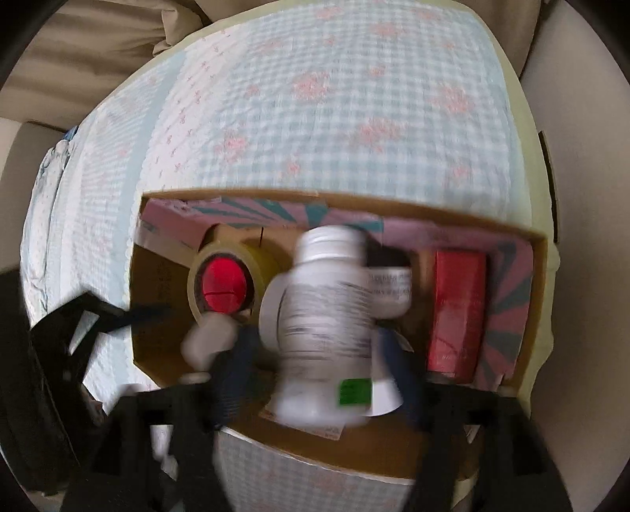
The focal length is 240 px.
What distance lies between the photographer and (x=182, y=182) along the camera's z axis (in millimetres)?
298

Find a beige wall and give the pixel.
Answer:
[591,197]

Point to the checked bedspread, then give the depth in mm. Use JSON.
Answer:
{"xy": [315, 110], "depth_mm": 237}

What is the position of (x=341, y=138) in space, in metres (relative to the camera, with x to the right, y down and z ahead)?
(0.025, -0.135, 0.227)

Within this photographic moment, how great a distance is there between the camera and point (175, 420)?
0.051 m

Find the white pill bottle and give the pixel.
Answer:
(327,327)

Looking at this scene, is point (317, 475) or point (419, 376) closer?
point (419, 376)

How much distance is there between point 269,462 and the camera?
247mm

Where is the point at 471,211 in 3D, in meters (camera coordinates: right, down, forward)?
(0.141, -0.051, 0.187)

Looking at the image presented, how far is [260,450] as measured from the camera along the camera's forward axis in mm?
251

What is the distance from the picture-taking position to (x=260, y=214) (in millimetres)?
189

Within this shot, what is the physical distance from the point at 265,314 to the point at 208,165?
0.230 meters

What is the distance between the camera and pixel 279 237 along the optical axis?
0.790ft

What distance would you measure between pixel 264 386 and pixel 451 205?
0.791 feet

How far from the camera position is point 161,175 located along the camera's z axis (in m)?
0.316

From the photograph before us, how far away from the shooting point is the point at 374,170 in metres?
0.216

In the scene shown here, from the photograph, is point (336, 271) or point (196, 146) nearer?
point (336, 271)

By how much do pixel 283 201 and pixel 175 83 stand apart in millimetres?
468

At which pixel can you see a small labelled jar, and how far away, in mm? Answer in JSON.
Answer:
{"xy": [390, 292], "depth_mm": 161}

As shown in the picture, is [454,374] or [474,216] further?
[454,374]

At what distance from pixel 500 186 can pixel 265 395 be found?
295 millimetres

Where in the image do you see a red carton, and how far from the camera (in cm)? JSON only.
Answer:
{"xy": [457, 311], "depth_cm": 15.3}
